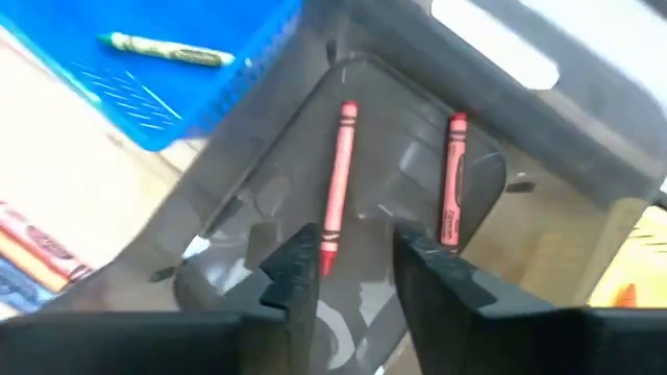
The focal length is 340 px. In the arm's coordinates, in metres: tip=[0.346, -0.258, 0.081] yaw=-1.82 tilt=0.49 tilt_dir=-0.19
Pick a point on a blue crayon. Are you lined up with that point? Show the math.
Blue crayon: at (24, 295)
Where the gripper would land: (356, 237)
Gap right in the image: about -0.173 m
Gap up in the image: about -0.030 m
Image right, in the arm's axes = (cos(yaw), sin(yaw)) = (cos(-1.82), sin(-1.82)) = (-0.247, -0.969)
Image up, in the arm's axes = (-sin(yaw), cos(yaw)) = (0.969, -0.247)
Move = gap right * image right + gap up * image up = -0.173 * (-0.247, -0.969) + (-0.030) * (0.969, -0.247) = (0.014, 0.175) m
Target = tip + move = (0.346, -0.258) + (0.014, 0.175) = (0.360, -0.083) m
Distance to move = sqrt(0.014^2 + 0.175^2) = 0.176 m
Lined up (within 0.02 m)? 0.176 >= 0.02, so no
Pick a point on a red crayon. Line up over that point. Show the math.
Red crayon: at (348, 109)
Where the gripper would land: (356, 237)
Gap right in the image: about -0.004 m
Gap up in the image: about 0.071 m
Image right, in the arm's axes = (cos(yaw), sin(yaw)) = (cos(-1.82), sin(-1.82)) = (-0.247, -0.969)
Image up, in the arm's axes = (-sin(yaw), cos(yaw)) = (0.969, -0.247)
Move = gap right * image right + gap up * image up = -0.004 * (-0.247, -0.969) + 0.071 * (0.969, -0.247) = (0.070, -0.014) m
Target = tip + move = (0.346, -0.258) + (0.070, -0.014) = (0.416, -0.272) m
Distance to move = sqrt(0.070^2 + (-0.014)^2) = 0.071 m
Lined up to begin with (within 0.02 m)? 0.071 >= 0.02, so no
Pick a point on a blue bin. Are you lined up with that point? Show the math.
Blue bin: at (165, 98)
Where the gripper would land: (356, 237)
Gap right in the image: about -0.106 m
Gap up in the image: about 0.077 m
Image right, in the arm's axes = (cos(yaw), sin(yaw)) = (cos(-1.82), sin(-1.82)) = (-0.247, -0.969)
Image up, in the arm's axes = (-sin(yaw), cos(yaw)) = (0.969, -0.247)
Move = gap right * image right + gap up * image up = -0.106 * (-0.247, -0.969) + 0.077 * (0.969, -0.247) = (0.101, 0.084) m
Target = tip + move = (0.346, -0.258) + (0.101, 0.084) = (0.447, -0.174) m
Distance to move = sqrt(0.101^2 + 0.084^2) = 0.131 m
Lined up (within 0.02 m)? 0.131 >= 0.02, so no
